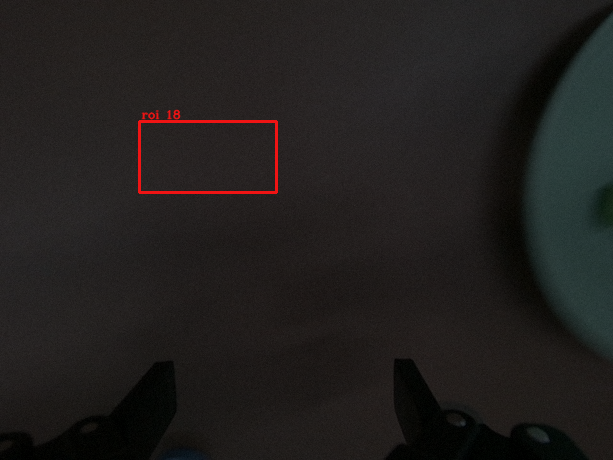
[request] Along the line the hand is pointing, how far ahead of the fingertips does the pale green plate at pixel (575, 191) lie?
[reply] around 1.2 inches
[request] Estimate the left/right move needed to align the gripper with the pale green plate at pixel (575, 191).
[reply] 5.8 inches to the right
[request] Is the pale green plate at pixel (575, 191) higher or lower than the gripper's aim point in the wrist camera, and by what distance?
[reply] 3.0 inches up
